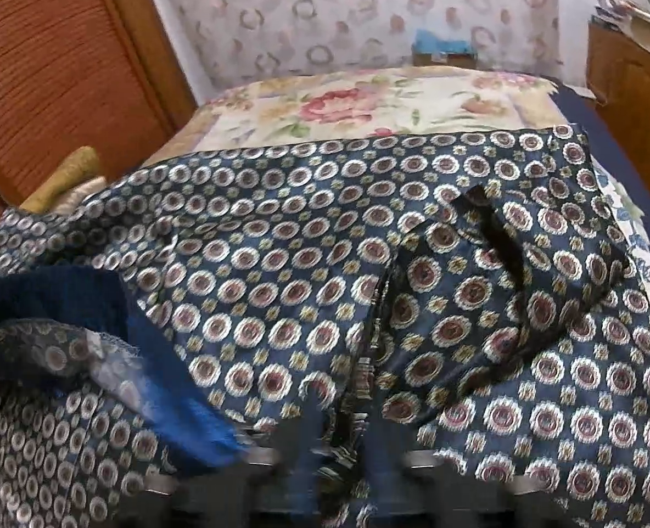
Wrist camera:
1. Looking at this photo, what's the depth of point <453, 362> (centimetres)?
Around 13.6 centimetres
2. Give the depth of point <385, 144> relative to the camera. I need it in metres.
Around 0.227 metres
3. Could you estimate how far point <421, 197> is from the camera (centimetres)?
Around 18.9 centimetres
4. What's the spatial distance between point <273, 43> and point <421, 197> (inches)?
Around 77.5 inches
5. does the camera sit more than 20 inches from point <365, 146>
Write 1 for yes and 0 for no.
0
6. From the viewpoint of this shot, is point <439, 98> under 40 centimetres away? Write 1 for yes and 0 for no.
0
